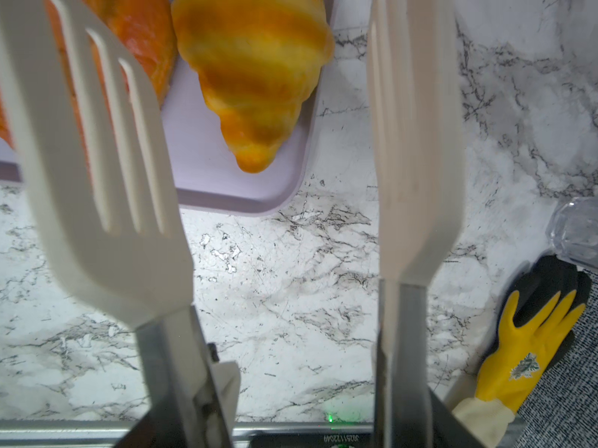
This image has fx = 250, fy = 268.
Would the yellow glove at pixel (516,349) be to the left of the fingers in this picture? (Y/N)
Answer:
N
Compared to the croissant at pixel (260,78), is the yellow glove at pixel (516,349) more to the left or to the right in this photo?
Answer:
right
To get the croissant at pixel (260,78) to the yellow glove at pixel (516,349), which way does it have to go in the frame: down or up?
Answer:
down
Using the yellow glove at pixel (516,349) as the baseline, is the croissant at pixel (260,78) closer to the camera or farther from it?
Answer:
closer
